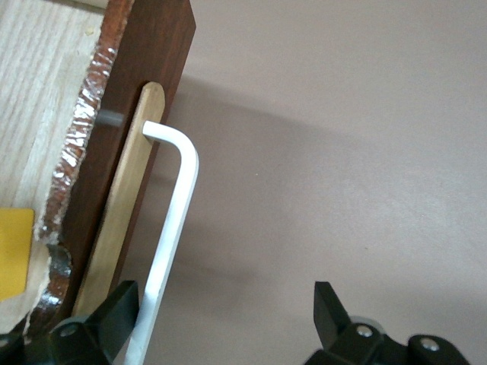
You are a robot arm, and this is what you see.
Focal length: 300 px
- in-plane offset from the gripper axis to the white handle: Left by 0.03 m / up by 0.09 m
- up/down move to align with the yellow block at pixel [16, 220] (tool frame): Up by 0.04 m
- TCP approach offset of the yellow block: 0.01 m
